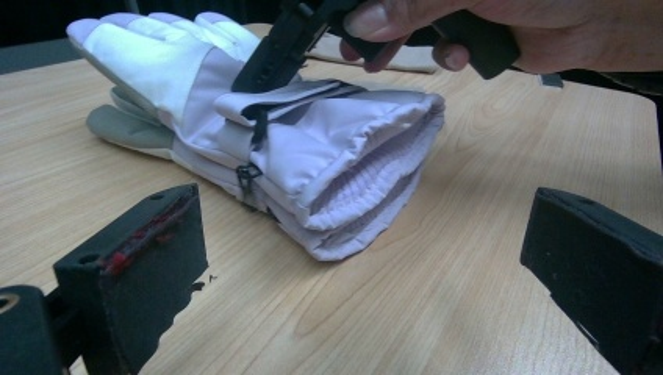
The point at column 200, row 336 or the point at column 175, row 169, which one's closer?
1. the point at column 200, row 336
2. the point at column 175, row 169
1.

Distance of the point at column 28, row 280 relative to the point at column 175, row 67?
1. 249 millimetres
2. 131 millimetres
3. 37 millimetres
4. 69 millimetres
2.

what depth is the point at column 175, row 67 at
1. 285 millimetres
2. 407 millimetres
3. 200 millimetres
3.

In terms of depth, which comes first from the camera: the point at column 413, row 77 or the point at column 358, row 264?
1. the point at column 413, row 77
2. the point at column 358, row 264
2.

